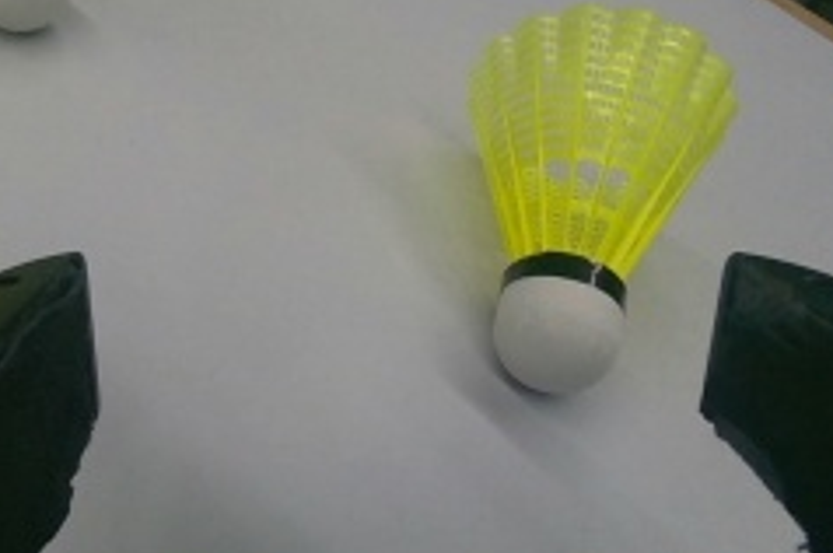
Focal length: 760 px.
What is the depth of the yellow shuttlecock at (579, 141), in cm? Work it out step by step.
Actual size ≈ 7.4 cm
Edges: (493, 317), (643, 13)
Size in pixels = √((643 - 493)² + (317 - 13)²) = 339 px
Depth = focal length × actual size / size in pixels = 760 × 7.4 / 339 = 16.6 cm
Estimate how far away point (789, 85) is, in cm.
32.6
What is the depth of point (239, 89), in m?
0.207
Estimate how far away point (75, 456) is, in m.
0.088
